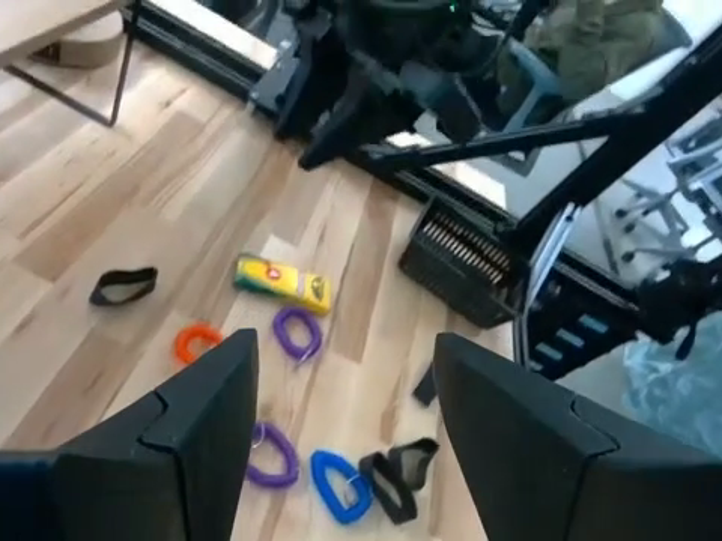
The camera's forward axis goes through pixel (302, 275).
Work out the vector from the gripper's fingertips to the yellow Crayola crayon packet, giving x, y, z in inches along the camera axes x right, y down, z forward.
[-1.7, -0.7, 13.8]
